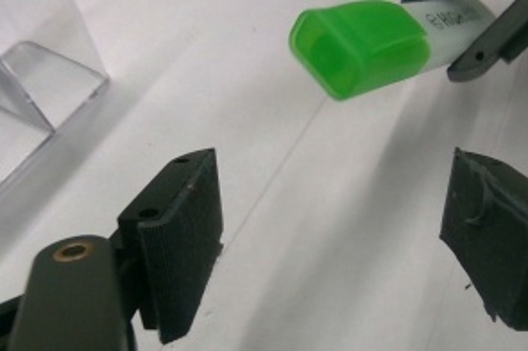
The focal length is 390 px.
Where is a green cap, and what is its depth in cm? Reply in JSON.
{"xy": [358, 45], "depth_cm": 10.5}
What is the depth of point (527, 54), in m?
0.25
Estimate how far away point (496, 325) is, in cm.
16.3
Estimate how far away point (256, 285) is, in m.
0.16
